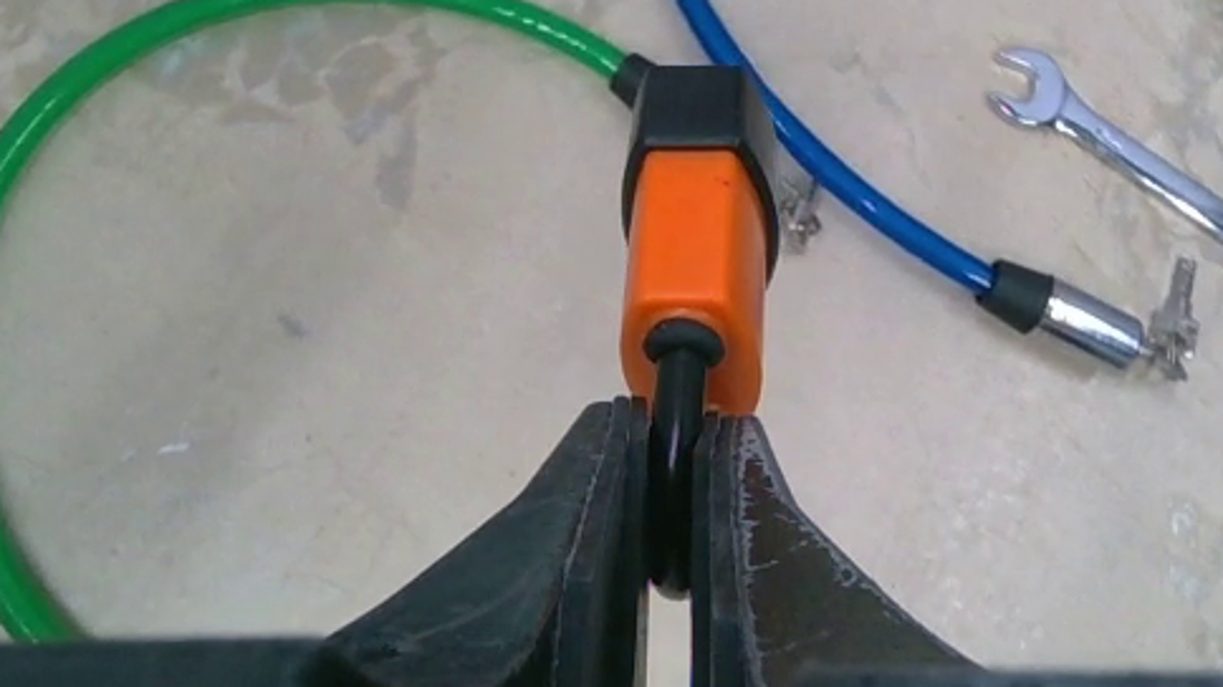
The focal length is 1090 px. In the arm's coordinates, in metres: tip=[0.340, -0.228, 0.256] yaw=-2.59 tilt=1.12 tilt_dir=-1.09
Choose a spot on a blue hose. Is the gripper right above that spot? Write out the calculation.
Blue hose: at (918, 238)
Going straight down, the gripper lands at: (609, 511)
Offset right in the image: about 0.110 m
Offset up in the image: about 0.098 m
Image right, in the arm's axes = (cos(yaw), sin(yaw)) = (cos(-2.59), sin(-2.59)) = (-0.852, -0.524)
Image up, in the arm's axes = (-sin(yaw), cos(yaw)) = (0.524, -0.852)
Move = offset right * image right + offset up * image up = 0.110 * (-0.852, -0.524) + 0.098 * (0.524, -0.852) = (-0.042, -0.141) m
Goal = tip + move = (0.340, -0.228) + (-0.042, -0.141) = (0.298, -0.369) m
Length of the move = sqrt((-0.042)^2 + (-0.141)^2) = 0.147 m
Lined up (within 0.02 m)? 0.147 >= 0.02, so no
